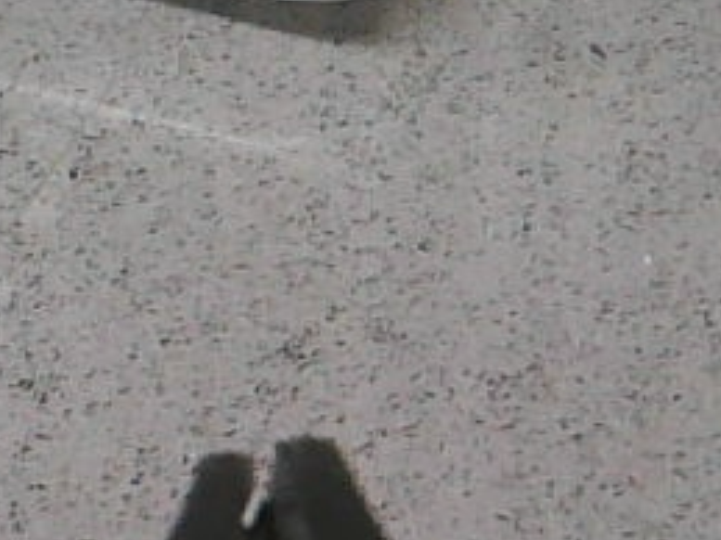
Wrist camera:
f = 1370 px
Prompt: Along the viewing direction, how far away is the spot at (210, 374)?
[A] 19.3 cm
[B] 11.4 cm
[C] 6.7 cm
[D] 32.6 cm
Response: [D]

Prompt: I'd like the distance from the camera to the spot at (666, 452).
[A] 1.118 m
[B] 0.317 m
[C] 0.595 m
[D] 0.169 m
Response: [B]

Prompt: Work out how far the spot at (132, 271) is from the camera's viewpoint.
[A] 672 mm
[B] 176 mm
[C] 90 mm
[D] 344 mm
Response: [D]

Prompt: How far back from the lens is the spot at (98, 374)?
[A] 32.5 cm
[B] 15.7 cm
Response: [A]

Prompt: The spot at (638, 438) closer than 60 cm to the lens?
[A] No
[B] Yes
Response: [B]

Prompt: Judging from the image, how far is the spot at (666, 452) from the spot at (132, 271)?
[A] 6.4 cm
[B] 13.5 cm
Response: [B]

